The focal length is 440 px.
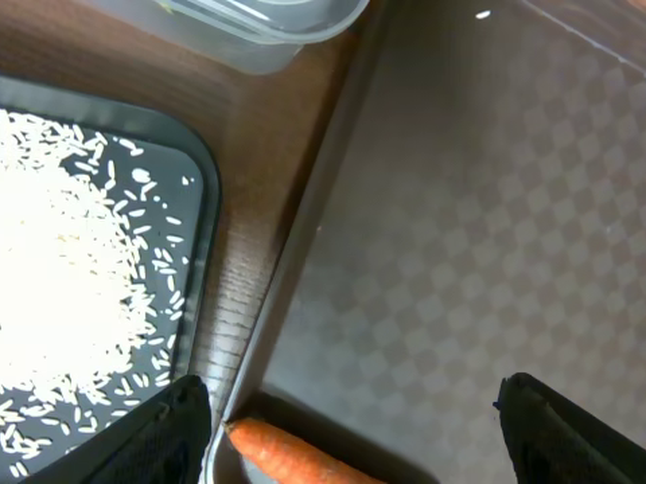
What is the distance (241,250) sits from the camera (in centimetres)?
19.9

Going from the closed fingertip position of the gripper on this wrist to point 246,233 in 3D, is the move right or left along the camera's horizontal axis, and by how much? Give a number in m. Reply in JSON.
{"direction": "left", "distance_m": 0.039}

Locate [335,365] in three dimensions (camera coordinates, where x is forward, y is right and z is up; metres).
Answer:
(0.212, 0.007, -0.060)

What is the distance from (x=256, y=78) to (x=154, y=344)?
0.124 meters

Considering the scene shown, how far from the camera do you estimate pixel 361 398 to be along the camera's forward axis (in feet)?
0.711

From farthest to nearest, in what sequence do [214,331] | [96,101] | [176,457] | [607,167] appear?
[607,167]
[214,331]
[96,101]
[176,457]

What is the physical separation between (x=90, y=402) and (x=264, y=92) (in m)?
0.154

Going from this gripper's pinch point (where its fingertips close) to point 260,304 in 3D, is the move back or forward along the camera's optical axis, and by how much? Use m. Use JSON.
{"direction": "forward", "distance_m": 0.109}

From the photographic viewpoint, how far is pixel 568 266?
0.745 feet

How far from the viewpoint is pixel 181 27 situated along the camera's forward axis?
182 mm

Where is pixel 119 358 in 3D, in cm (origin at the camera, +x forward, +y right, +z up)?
(19.4, -8.8, -5.0)

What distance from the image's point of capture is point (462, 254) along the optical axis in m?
0.216

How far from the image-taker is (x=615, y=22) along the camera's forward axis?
0.210 m

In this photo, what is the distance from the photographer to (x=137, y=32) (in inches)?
7.09

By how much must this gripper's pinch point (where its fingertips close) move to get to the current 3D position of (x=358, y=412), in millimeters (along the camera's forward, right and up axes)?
(123, 13, -51)

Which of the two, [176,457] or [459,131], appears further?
[459,131]

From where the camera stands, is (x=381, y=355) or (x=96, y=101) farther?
(x=381, y=355)

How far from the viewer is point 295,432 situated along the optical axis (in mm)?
213

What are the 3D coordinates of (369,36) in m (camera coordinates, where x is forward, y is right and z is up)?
(0.192, 0.021, 0.091)

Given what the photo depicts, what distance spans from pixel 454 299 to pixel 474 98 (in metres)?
0.099

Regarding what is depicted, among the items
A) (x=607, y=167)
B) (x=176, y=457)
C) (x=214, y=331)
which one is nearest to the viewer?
(x=176, y=457)

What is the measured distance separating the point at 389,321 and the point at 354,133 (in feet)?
0.301

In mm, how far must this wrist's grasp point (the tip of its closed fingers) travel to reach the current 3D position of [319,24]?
84

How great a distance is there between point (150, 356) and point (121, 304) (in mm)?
26

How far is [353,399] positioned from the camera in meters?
0.216

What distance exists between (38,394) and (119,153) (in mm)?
107
